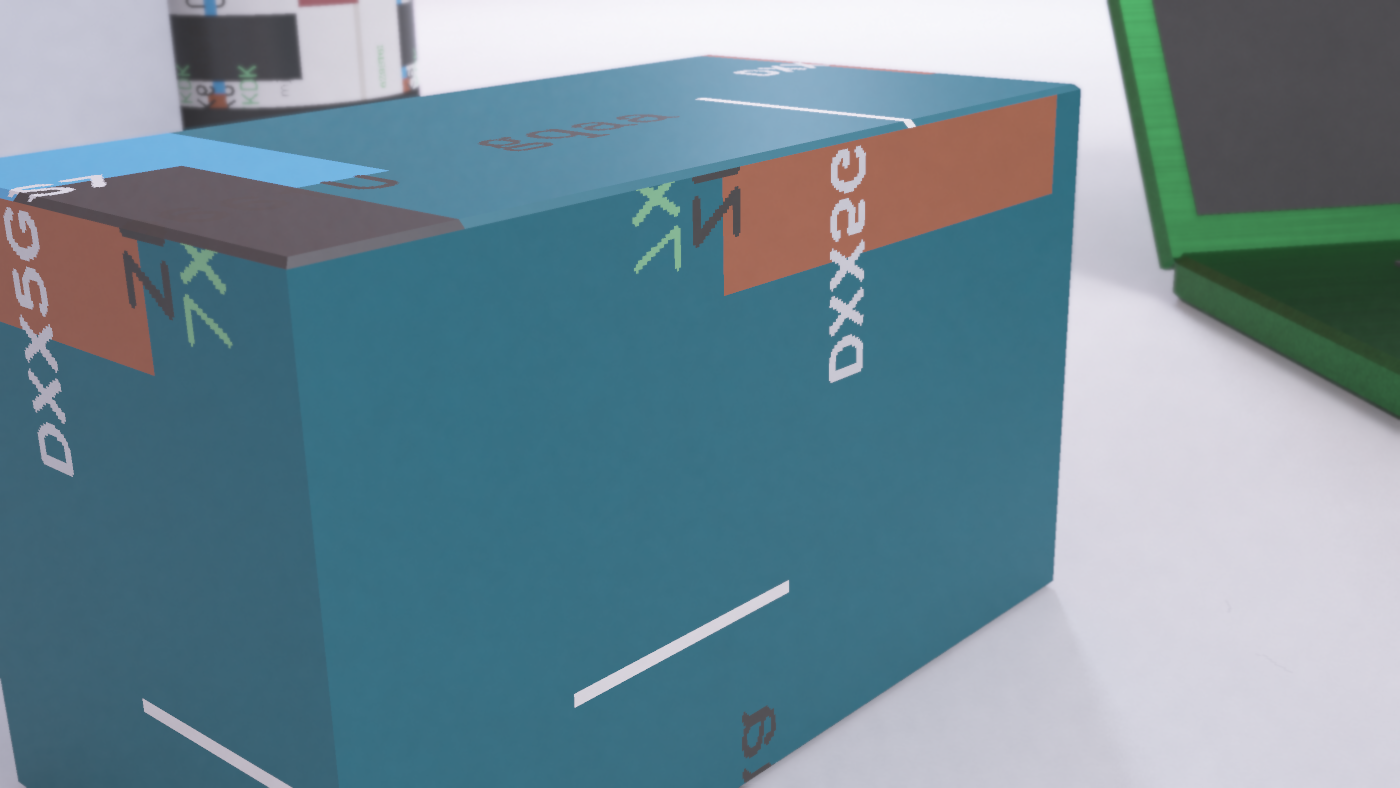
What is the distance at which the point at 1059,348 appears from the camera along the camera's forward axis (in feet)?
0.773

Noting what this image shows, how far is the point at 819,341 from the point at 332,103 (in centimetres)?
34.3

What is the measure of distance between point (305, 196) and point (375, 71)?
1.190 feet

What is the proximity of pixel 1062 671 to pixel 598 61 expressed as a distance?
2.489 feet

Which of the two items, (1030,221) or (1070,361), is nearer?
(1030,221)

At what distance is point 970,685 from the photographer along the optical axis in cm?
22.0

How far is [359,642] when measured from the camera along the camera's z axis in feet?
0.474

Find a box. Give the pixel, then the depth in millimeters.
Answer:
(525,424), 155 millimeters

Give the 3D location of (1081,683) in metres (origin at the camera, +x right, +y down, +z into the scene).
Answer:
(0.053, 0.040, 0.220)

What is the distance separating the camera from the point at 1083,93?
773mm

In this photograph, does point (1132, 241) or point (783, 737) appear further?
point (1132, 241)

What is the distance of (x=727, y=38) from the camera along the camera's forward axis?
1.048 metres

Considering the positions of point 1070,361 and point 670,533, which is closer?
point 670,533

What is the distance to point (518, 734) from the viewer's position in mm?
163

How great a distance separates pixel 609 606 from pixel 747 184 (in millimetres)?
48

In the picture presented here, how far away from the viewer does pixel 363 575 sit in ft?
0.470

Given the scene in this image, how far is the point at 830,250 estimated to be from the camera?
187 millimetres

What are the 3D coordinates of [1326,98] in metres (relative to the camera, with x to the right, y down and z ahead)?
(0.168, -0.079, 0.425)
